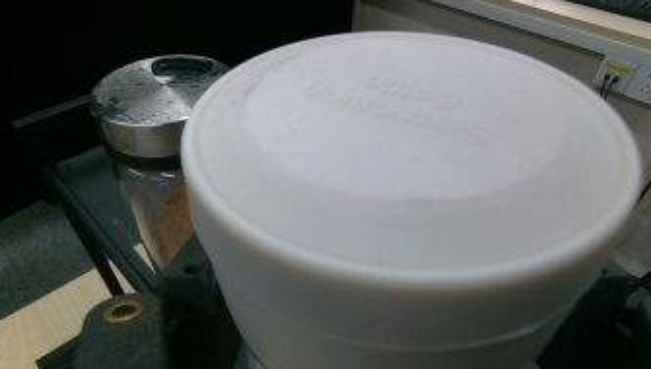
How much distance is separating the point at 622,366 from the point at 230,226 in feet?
0.231

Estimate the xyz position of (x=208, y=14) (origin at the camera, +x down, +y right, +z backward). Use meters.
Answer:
(-0.496, -0.340, -1.260)

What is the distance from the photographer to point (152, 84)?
0.154 m

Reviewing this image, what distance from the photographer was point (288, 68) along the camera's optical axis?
0.074m

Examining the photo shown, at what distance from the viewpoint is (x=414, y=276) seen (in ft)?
0.148

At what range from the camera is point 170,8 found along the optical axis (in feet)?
3.905

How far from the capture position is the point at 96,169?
285mm

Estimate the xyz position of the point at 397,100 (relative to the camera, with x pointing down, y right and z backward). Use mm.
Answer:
(-13, 11, -68)

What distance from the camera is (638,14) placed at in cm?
128.8

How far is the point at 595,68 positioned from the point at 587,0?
9.23 inches

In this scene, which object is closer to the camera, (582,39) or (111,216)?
(111,216)

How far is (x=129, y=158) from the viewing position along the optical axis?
148mm

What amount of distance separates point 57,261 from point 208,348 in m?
1.673

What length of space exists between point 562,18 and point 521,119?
1.499 meters

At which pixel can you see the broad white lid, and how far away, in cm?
[411,154], 5.9 cm

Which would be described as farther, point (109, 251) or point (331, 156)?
point (109, 251)

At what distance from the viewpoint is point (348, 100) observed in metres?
0.068

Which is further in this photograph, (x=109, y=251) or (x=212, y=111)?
(x=109, y=251)
